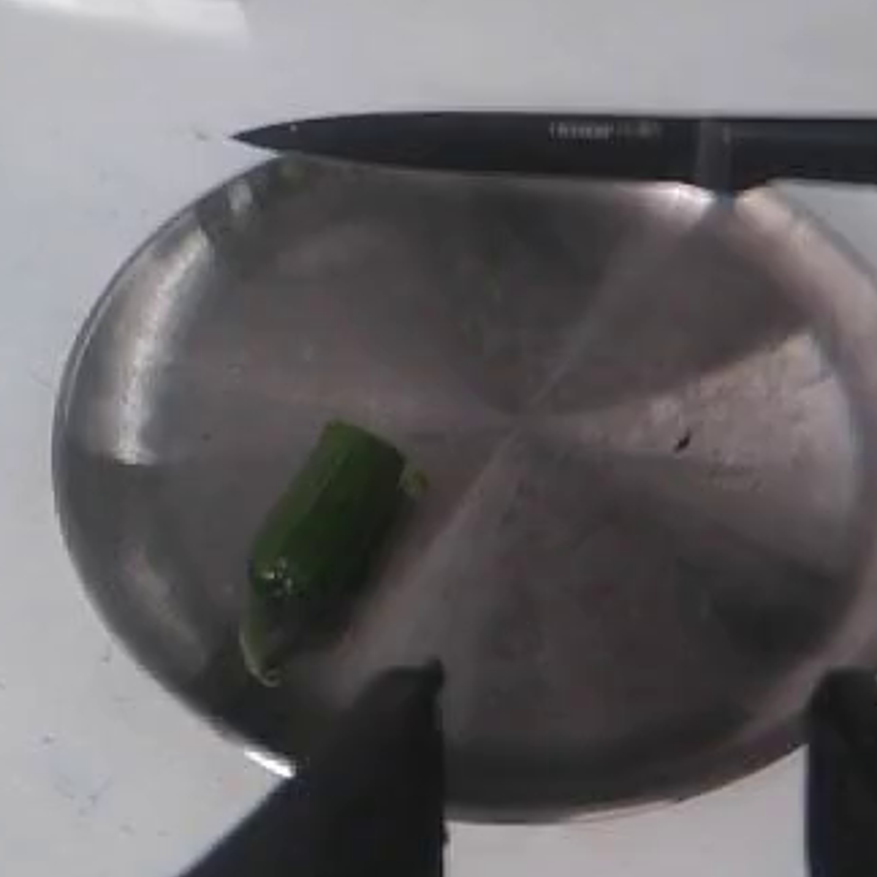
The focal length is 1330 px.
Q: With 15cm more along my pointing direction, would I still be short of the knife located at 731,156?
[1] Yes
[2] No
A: 1
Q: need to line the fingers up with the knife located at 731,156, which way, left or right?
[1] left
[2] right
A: 2
